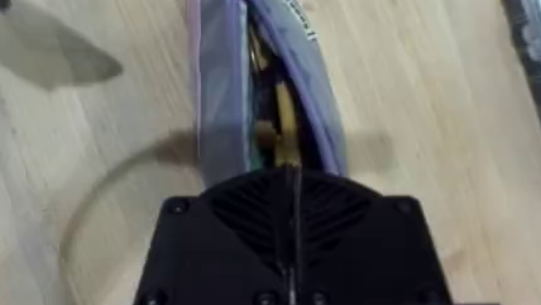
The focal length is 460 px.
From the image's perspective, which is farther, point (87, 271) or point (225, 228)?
point (87, 271)

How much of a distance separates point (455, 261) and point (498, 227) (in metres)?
0.043

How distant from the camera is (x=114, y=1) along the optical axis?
32.2 centimetres

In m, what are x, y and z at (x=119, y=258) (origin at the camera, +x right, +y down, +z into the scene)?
(-0.105, 0.074, 0.328)

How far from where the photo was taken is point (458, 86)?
0.348 m

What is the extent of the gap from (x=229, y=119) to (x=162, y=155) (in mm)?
98

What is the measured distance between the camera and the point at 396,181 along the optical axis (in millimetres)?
345

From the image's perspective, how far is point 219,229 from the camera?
0.157 metres

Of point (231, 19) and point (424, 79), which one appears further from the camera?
point (424, 79)

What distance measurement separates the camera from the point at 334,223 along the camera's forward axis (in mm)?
159

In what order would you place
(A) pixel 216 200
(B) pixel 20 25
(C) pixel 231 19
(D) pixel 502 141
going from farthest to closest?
(D) pixel 502 141, (B) pixel 20 25, (C) pixel 231 19, (A) pixel 216 200

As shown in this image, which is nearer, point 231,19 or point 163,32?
point 231,19

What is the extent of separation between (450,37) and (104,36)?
10.00 inches

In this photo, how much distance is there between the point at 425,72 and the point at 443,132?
0.155ft

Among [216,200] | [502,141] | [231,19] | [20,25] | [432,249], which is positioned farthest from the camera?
[502,141]

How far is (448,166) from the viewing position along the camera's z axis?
34.9cm

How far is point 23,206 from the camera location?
0.321 metres

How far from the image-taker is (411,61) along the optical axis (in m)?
0.344

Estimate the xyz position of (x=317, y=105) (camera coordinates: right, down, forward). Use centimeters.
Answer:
(2.4, -2.3, 22.8)

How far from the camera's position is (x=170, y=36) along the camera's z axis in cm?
32.6

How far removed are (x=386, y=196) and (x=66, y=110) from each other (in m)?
0.243

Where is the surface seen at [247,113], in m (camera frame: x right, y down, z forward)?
(-0.012, -0.020, 0.240)

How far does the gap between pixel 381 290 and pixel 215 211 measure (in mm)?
64
